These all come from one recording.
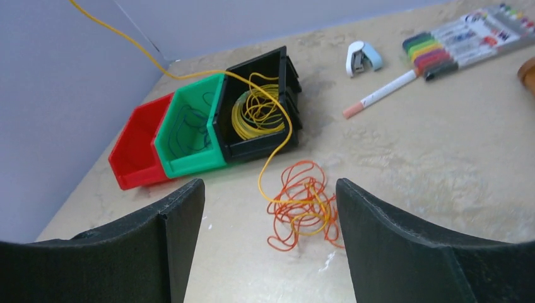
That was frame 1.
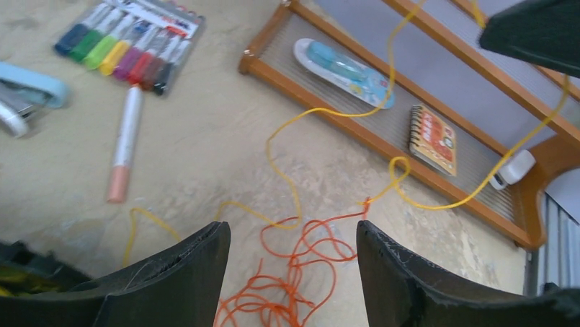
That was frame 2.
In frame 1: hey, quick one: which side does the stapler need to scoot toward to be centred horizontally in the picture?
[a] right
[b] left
b
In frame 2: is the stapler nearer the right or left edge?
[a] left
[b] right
a
